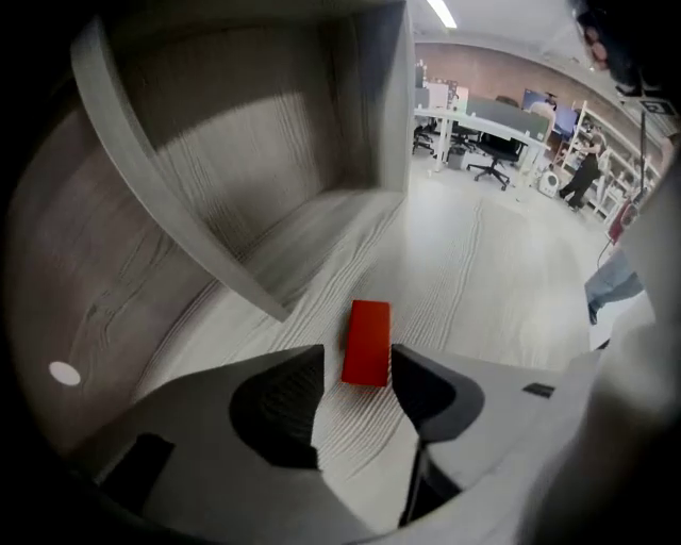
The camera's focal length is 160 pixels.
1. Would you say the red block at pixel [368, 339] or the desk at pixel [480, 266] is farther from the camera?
the desk
